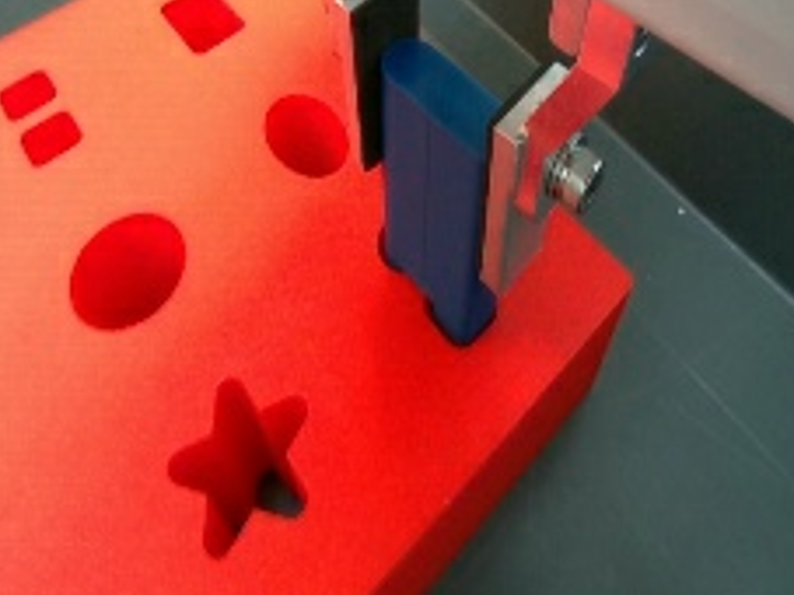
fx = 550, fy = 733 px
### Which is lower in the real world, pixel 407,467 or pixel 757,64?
Pixel 407,467 is lower.

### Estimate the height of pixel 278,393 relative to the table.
Its height is 2 in.

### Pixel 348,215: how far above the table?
It's 2 in up.

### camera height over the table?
The camera is at 7 in.

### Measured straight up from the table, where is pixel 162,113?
Its height is 2 in.

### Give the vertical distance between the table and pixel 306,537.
Its height is 2 in.

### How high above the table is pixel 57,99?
It's 2 in up.

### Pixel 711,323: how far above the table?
Its height is 0 in.

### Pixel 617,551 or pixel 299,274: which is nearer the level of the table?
Pixel 617,551 is lower.

